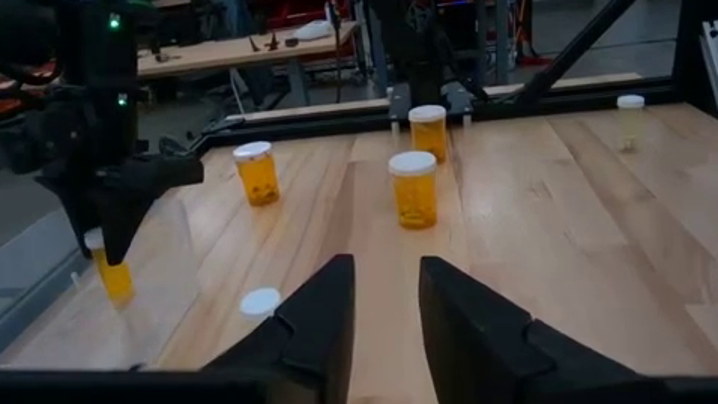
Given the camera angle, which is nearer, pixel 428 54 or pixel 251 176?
pixel 251 176

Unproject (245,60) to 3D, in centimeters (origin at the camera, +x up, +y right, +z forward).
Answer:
(60.4, -48.5, 206.5)

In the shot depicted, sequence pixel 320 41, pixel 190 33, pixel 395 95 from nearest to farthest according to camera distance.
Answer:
pixel 395 95
pixel 320 41
pixel 190 33

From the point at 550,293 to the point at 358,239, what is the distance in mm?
183

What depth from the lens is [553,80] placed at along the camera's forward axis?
2.357ft

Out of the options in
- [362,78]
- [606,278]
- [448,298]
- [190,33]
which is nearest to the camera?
[448,298]

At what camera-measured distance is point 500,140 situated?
66.1 centimetres

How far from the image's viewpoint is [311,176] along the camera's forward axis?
63.3 cm

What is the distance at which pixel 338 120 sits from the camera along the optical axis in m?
0.783

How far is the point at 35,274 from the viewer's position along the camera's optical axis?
42.6 cm

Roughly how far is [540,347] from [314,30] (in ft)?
7.923

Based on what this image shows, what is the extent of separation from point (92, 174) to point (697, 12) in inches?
29.31

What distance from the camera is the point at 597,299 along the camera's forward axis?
35.7 centimetres

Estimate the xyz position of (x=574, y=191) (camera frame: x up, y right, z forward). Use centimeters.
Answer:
(1.1, 22.4, 50.9)

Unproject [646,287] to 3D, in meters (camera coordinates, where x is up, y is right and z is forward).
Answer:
(-0.063, 0.213, 0.361)

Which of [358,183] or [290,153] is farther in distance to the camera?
[290,153]

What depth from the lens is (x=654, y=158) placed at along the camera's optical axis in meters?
0.553

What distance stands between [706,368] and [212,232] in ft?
1.458

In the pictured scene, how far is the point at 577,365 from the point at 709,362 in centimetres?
30.9

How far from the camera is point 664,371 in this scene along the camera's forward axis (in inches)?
11.57

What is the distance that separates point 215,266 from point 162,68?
6.471 feet

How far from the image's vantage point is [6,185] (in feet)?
11.012

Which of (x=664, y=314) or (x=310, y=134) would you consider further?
(x=310, y=134)
